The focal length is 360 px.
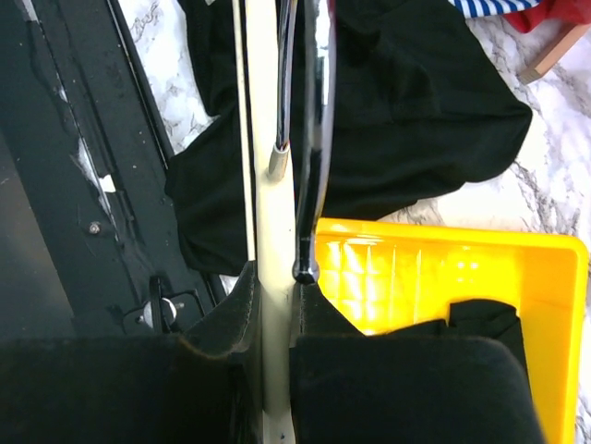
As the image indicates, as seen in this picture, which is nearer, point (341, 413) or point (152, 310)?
point (341, 413)

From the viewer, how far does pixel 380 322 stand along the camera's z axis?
1.152 ft

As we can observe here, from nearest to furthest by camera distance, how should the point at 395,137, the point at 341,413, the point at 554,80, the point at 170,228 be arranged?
the point at 341,413 → the point at 395,137 → the point at 170,228 → the point at 554,80

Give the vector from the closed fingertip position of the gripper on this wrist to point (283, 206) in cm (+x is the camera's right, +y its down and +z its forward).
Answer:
(0.2, -2.5, -3.3)

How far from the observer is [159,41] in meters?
0.330

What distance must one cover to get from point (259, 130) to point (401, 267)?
0.270 metres

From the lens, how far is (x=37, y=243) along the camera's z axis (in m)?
0.324

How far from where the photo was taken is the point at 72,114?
12.84 inches

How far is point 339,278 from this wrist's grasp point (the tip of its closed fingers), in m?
0.205

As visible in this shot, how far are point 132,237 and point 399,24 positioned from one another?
12.09 inches

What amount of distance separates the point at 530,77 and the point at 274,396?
0.387 metres

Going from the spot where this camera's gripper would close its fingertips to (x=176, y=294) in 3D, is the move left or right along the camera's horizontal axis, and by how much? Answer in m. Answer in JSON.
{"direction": "left", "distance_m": 0.106}

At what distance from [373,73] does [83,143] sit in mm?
262

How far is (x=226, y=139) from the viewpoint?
0.316 metres

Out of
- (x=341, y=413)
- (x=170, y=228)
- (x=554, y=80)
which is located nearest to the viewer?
(x=341, y=413)

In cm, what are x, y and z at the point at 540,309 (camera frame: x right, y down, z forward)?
(22.7, 8.0, 33.5)

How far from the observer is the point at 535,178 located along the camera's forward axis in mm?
363

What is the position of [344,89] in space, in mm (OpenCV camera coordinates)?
(37, -105, 282)

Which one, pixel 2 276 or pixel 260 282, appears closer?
pixel 260 282

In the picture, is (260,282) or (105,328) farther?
(105,328)

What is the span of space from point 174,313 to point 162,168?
0.439 ft

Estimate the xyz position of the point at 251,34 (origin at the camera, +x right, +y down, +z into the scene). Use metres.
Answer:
(-0.015, -0.063, 0.120)

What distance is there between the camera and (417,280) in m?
0.354

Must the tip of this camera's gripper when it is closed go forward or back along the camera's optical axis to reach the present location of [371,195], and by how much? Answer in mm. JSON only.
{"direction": "forward", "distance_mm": 169}

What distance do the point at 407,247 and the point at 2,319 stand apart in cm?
37.9

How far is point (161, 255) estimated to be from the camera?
0.335 meters

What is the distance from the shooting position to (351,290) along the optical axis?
1.142 ft
